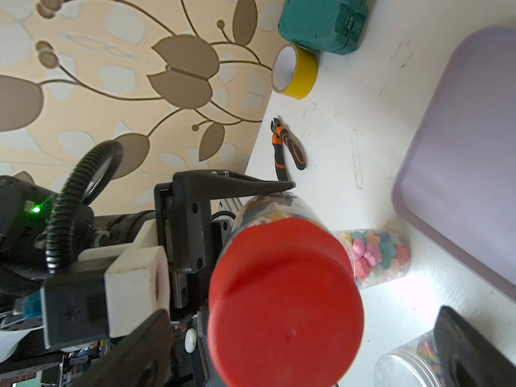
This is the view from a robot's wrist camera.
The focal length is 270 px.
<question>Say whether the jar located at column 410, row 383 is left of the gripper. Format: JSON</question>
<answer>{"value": false}</answer>
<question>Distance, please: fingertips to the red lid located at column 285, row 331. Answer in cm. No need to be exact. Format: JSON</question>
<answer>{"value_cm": 1}</answer>
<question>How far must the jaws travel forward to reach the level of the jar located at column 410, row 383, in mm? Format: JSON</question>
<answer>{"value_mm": 57}</answer>
